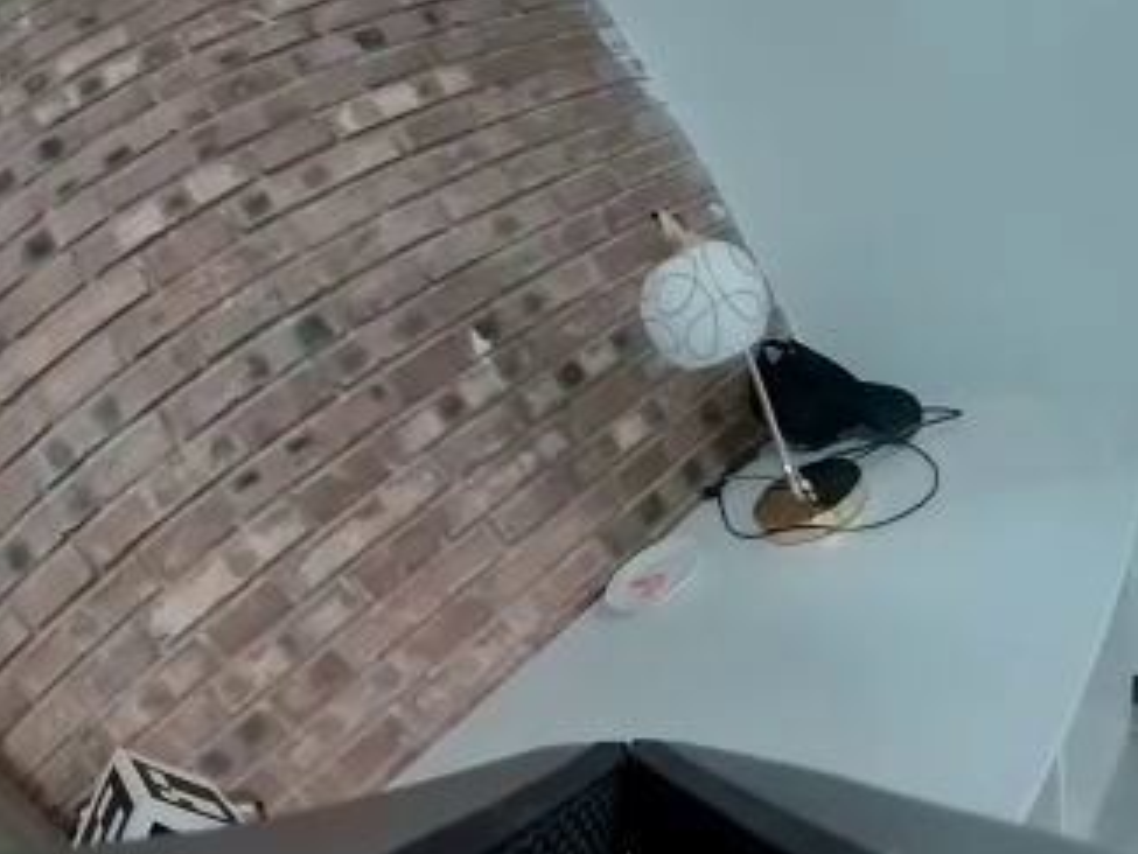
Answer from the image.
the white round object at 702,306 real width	122 mm.
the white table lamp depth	475 mm.
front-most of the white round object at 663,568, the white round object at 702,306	The white round object at 702,306.
